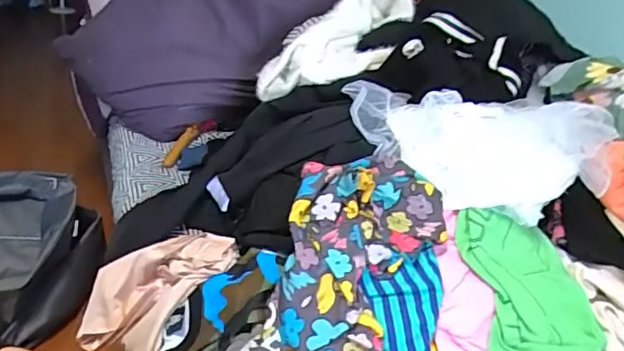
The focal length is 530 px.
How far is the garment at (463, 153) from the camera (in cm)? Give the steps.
Edge pixels: (351, 108), (617, 136)
Actual size ~ 45.0 cm
Size in the image = sqrt((617 - 351)**2 + (136 - 108)**2) = 267 px
Distance from the camera = focal length * actual size / size in the image = 530 * 45.0 / 267 = 89.3 cm
